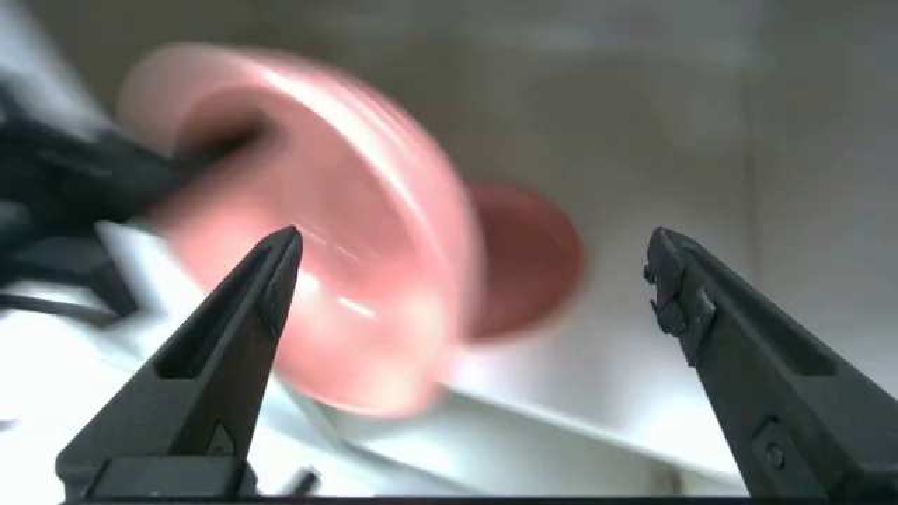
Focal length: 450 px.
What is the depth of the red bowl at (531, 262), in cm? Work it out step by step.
True size: about 7.7 cm
Edges: (488, 262), (585, 262)
Apparent size = 585 - 488 = 97 px
Depth = focal length * true size / apparent size = 450 * 7.7 / 97 = 35.7 cm
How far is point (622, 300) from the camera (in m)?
0.335
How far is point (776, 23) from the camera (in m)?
0.440
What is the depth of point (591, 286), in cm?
34.6
